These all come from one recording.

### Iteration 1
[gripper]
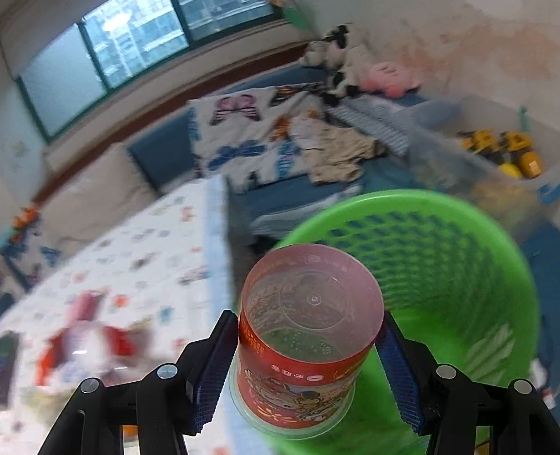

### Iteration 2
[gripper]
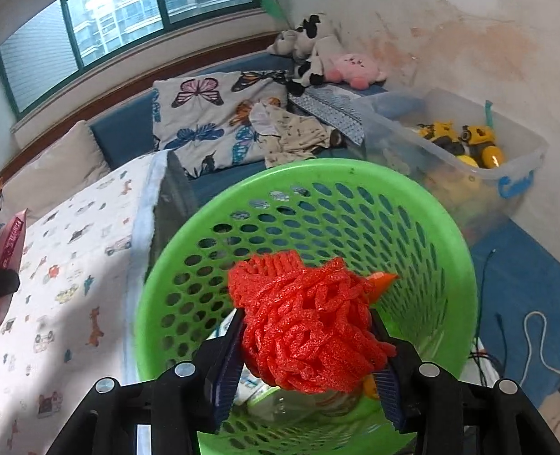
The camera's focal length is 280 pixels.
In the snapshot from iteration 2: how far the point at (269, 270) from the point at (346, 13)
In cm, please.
~122.2 cm
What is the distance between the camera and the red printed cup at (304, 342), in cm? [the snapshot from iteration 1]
~9.4 cm
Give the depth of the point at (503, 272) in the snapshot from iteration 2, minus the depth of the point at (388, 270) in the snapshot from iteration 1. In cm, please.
11.9 cm
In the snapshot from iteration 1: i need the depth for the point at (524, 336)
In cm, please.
~13.0 cm
